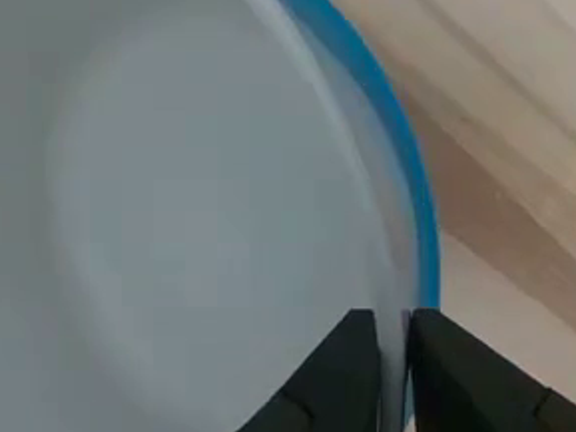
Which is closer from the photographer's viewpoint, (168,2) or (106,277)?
(168,2)

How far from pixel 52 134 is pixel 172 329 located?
5.9 centimetres

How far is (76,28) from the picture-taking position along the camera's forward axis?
0.157m

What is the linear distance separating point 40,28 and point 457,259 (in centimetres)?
13.4

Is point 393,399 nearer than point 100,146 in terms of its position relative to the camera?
Yes

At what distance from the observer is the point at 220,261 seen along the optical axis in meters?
0.168

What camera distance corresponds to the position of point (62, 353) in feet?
0.575

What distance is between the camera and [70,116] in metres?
0.171

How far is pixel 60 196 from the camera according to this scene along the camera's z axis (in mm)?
177

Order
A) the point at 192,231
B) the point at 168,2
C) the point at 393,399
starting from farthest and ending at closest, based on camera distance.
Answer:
the point at 192,231 → the point at 168,2 → the point at 393,399

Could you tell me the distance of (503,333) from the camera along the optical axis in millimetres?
202

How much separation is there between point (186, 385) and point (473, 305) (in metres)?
0.093

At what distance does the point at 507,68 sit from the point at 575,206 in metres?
0.047

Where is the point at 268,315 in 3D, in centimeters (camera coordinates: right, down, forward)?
(-0.5, 2.5, 16.2)

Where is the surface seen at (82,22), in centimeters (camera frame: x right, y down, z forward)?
(-4.8, -4.5, 15.6)

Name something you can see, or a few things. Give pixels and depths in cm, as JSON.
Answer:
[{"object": "grey-white bowl", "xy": [106, 178], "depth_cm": 17.3}]

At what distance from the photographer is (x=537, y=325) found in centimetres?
19.8

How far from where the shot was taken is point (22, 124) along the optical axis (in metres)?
0.171
